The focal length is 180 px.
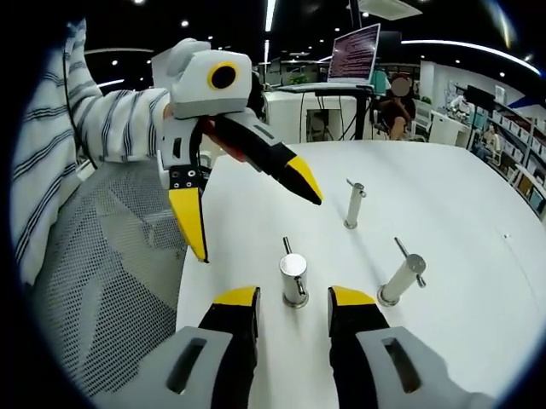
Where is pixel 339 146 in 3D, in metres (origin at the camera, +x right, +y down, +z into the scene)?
(0.151, -0.171, 0.464)

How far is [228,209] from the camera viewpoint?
285mm

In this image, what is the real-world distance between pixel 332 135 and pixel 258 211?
2.15 metres

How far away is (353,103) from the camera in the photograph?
161.1 cm

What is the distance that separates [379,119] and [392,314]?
2375mm

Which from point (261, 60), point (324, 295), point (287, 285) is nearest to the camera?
point (287, 285)

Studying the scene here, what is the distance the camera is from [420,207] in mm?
252

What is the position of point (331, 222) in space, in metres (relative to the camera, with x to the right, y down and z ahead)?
(0.065, 0.020, 0.245)

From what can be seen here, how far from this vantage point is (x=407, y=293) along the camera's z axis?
0.15m

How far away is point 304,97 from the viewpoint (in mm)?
1587

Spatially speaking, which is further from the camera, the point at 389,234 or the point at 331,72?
the point at 331,72

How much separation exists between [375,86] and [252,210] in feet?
5.81

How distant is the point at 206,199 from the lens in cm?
31.2

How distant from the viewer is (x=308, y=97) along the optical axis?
1581 millimetres

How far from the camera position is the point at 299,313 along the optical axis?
15.3 cm

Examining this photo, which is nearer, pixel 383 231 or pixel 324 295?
pixel 324 295

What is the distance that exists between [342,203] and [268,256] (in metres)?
0.14
